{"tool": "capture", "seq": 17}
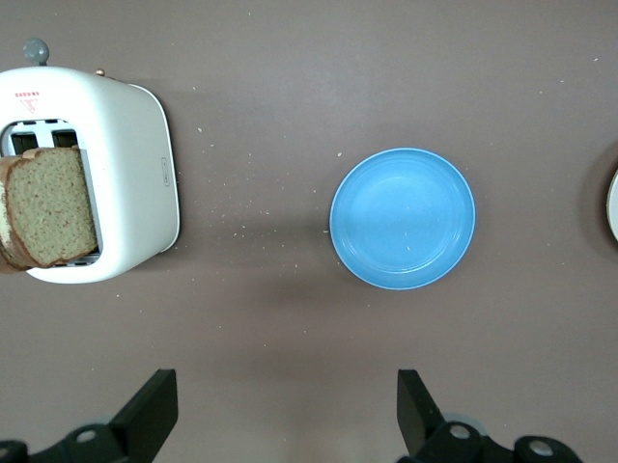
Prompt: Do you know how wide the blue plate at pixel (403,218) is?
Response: 0.20 m

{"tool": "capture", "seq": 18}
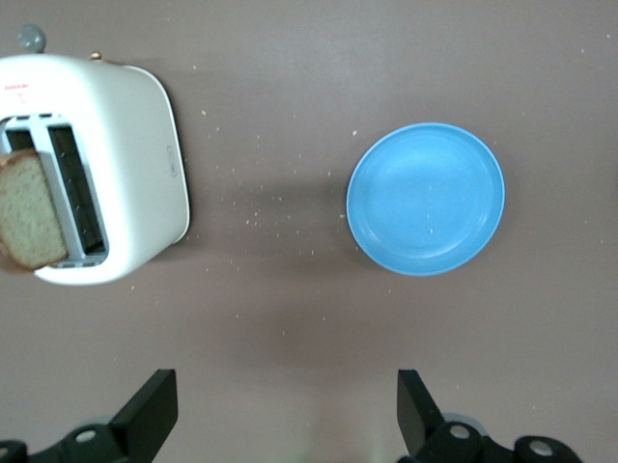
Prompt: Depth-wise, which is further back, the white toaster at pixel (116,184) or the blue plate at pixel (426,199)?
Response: the blue plate

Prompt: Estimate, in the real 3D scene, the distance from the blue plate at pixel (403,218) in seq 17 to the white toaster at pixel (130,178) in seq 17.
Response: 0.35 m

